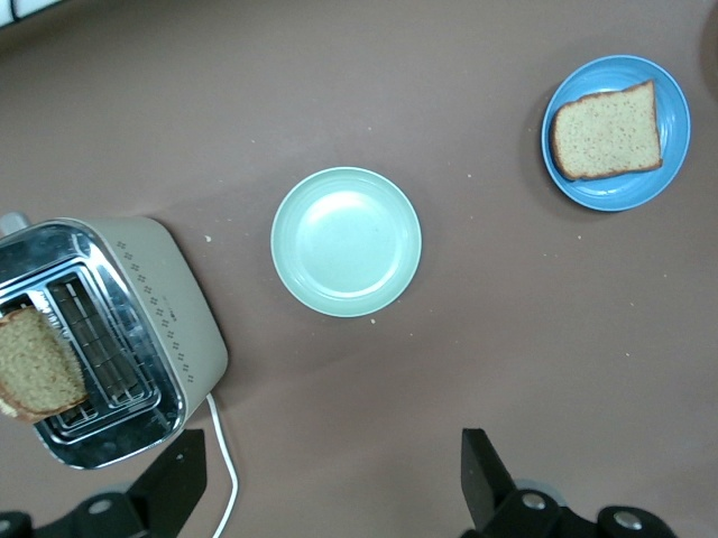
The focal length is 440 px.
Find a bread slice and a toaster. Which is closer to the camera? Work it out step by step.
Bread slice: pixel (604, 133), depth ≈ 56.3 cm
Toaster: pixel (110, 280), depth ≈ 41.8 cm
Depths: 41.8 < 56.3
Answer: toaster
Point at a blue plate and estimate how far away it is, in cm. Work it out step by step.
Position in the image: (619, 193)
Endpoints: (616, 56), (616, 210)
Span in pixels = 210 - 56 = 154 px
Actual span ≈ 19.9 cm
Distance from the camera = focal length · actual span / span in pixels = 440 · 19.9 / 154 = 56.9 cm
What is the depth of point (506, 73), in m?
0.574
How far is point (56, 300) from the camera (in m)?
0.423
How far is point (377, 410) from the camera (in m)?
0.635
